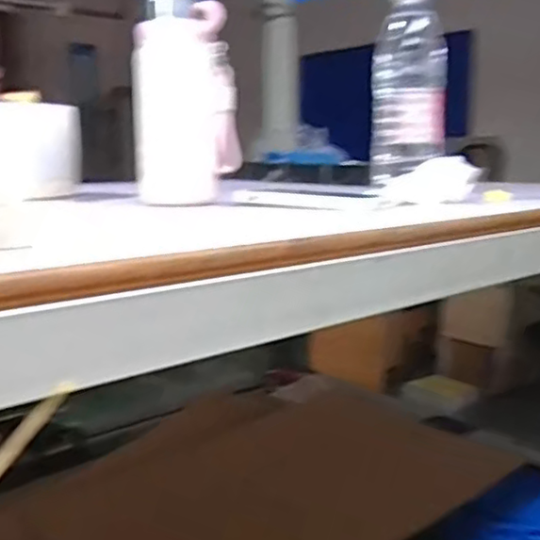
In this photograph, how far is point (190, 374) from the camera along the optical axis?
1.466 meters

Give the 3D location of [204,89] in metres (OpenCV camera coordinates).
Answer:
(-0.064, -0.178, 0.641)

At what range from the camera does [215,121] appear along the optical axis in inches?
25.42

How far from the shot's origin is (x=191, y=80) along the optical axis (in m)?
0.638

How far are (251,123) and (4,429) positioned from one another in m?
0.839

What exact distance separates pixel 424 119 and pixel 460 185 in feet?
0.302

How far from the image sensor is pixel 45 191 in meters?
0.775

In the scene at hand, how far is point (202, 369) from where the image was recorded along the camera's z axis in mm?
1476

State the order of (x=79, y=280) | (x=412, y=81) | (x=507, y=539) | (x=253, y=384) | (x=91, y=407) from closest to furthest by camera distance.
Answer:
1. (x=79, y=280)
2. (x=412, y=81)
3. (x=507, y=539)
4. (x=91, y=407)
5. (x=253, y=384)

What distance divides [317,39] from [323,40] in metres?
0.015

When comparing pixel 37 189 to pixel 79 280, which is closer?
pixel 79 280

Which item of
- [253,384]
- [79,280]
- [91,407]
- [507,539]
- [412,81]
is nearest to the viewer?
[79,280]

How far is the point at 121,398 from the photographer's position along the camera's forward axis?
141.0cm

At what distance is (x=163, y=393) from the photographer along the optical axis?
4.766ft

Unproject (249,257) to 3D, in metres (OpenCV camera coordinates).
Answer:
(-0.011, -0.007, 0.350)

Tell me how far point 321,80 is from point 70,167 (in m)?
0.784

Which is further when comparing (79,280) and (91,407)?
(91,407)

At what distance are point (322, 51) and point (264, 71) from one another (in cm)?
14.0

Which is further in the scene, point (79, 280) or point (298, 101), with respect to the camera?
point (298, 101)

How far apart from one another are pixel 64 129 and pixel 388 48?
0.395 meters

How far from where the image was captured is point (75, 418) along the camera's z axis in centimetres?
125.6

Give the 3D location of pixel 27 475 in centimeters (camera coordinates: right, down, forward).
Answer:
(-39.4, 33.4, 106.8)

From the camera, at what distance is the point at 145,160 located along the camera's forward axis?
0.641 m
